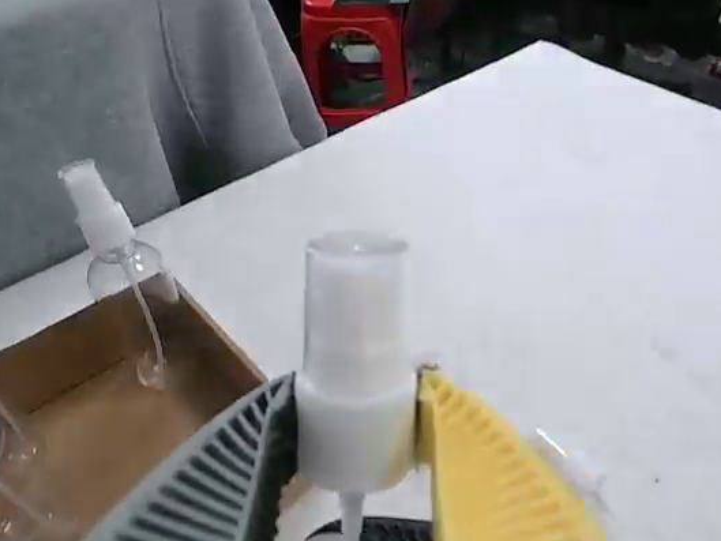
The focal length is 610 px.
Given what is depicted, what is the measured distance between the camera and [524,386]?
1.358 ft

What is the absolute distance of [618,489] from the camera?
35.7 cm

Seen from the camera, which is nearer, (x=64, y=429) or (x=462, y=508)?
(x=462, y=508)

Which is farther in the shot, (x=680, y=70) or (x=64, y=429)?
(x=680, y=70)

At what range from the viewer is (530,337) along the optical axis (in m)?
0.443

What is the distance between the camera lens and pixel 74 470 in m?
0.399

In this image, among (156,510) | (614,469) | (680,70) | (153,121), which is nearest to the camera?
(156,510)

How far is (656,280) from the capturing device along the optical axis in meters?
0.471

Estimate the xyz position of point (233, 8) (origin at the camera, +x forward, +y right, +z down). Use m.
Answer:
(0.548, -0.113, -0.233)

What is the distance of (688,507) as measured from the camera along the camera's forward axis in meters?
0.346

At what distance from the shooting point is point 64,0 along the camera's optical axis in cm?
45.0

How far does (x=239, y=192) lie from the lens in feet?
1.907

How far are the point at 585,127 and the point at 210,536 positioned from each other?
61.9cm

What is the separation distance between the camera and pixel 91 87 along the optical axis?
477 mm

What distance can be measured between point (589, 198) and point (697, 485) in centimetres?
26.9

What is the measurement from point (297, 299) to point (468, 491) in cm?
39.5

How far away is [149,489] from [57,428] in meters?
0.381

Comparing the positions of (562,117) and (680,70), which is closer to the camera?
(562,117)

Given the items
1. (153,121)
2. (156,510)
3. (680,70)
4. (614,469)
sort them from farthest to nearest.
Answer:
(680,70), (153,121), (614,469), (156,510)

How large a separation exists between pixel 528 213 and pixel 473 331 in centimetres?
14.5

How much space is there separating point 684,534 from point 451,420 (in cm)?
30.1

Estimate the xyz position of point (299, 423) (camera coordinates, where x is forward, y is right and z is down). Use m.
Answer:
(0.121, -0.012, 0.030)

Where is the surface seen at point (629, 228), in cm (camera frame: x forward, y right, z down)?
(51.4, 22.5, -3.6)
